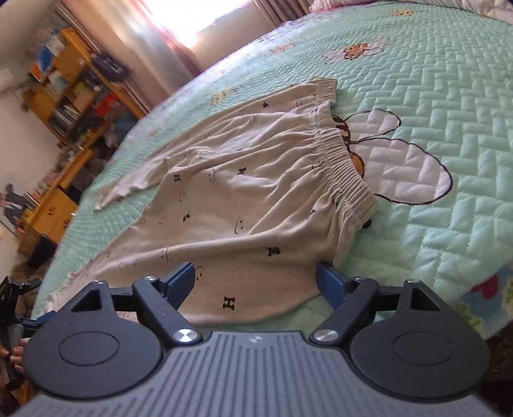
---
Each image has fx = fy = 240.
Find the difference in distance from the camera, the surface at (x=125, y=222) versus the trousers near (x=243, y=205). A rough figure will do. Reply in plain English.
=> 17 cm.
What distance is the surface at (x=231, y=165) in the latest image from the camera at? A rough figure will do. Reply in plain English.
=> 25 cm.
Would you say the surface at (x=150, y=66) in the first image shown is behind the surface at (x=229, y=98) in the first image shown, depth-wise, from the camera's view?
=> yes
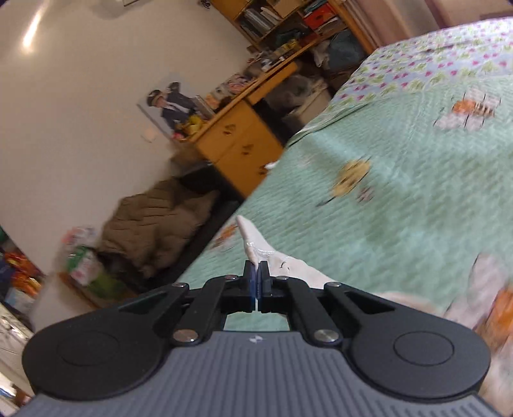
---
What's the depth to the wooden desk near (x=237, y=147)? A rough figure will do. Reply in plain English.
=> Roughly 133 cm.
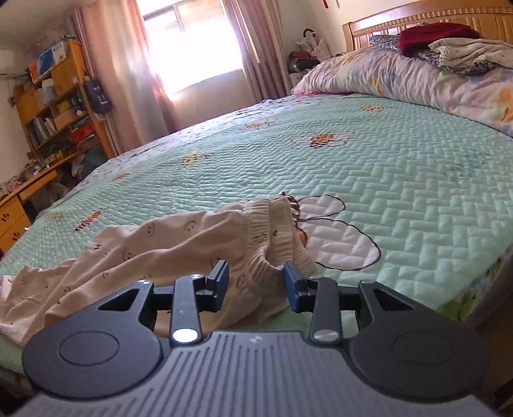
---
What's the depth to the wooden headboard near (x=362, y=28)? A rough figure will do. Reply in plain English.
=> I'd say 127 cm.
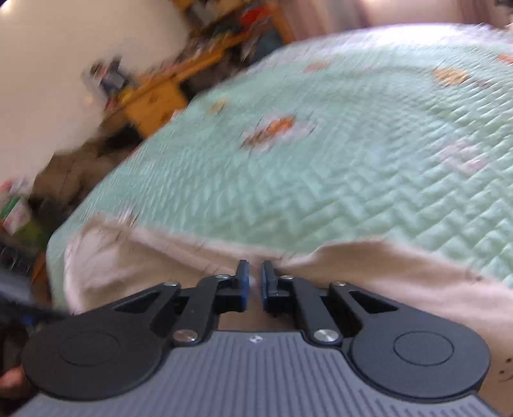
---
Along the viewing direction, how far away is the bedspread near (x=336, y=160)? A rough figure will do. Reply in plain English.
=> Looks like 25 cm.
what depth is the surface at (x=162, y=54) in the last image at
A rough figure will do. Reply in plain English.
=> 192 cm or so.
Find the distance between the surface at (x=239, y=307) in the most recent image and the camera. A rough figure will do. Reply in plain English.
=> I'd say 9 cm.
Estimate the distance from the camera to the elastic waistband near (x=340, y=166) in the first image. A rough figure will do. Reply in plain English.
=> That's 17 cm.
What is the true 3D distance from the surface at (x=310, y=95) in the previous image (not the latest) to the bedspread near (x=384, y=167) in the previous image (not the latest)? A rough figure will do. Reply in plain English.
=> Close to 122 cm.
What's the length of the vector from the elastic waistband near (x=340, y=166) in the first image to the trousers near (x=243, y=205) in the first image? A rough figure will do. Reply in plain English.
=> Close to 9 cm.
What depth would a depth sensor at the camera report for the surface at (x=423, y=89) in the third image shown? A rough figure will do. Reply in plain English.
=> 52 cm or so.
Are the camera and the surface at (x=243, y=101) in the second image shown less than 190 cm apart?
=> yes
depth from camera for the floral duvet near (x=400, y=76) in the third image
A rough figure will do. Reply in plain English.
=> 61 cm from the camera.
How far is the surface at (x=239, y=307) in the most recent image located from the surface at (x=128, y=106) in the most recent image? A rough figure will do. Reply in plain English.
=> Somewhere around 159 cm.
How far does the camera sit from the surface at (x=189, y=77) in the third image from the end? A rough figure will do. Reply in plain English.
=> 169 cm.
